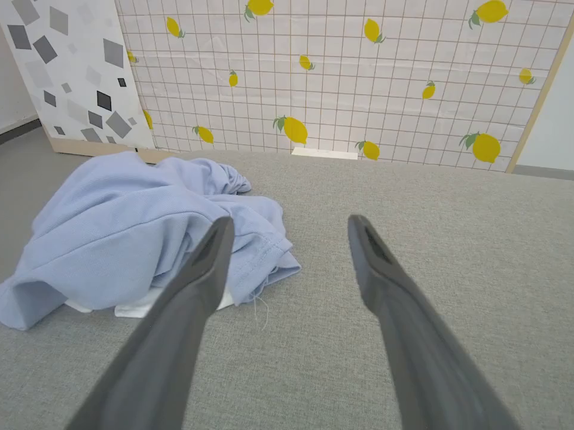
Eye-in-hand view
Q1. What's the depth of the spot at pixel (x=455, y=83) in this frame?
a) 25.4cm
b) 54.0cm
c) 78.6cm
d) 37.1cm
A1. c) 78.6cm

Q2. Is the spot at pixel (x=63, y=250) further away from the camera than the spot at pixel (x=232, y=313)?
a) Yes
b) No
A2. b) No

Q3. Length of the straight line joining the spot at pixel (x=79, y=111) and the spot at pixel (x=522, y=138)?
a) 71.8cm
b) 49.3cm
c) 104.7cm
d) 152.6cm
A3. d) 152.6cm

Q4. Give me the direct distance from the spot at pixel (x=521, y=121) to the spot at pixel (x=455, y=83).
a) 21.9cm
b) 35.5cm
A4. a) 21.9cm

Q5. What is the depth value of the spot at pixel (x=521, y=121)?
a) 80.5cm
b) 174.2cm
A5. a) 80.5cm

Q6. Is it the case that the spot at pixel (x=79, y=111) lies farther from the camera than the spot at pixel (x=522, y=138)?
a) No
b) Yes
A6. b) Yes

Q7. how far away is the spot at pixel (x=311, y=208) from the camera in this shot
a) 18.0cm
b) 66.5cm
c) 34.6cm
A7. c) 34.6cm

